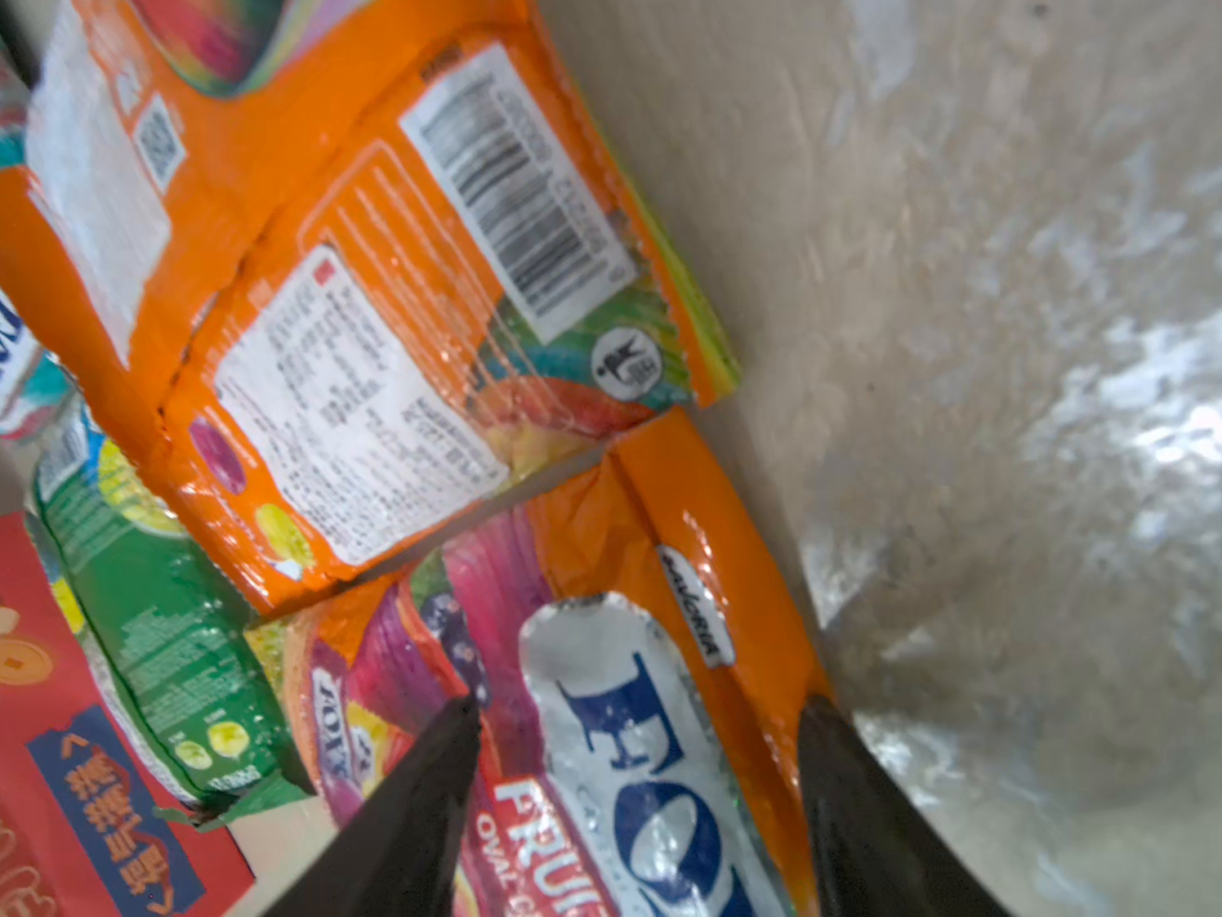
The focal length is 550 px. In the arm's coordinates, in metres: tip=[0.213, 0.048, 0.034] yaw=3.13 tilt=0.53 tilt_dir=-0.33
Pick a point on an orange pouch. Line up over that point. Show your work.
Orange pouch: at (337, 261)
Where the gripper would land: (630, 736)
Gap right in the picture ~ -0.049 m
Gap up in the picture ~ 0.072 m
Picture right, in the arm's axes = (cos(yaw), sin(yaw)) = (cos(3.13), sin(3.13)) = (-1.000, 0.012)
Picture up, in the arm's axes = (-sin(yaw), cos(yaw)) = (-0.012, -1.000)
Move = gap right * picture right + gap up * picture up = -0.049 * (-1.000, 0.012) + 0.072 * (-0.012, -1.000) = (0.048, -0.073) m
New position = tip + move = (0.213, 0.048) + (0.048, -0.073) = (0.261, -0.025) m
Length of the move = sqrt(0.048**2 + (-0.073)**2) = 0.087 m
Lined up to begin with (within 0.02 m)? 0.087 >= 0.02, so no
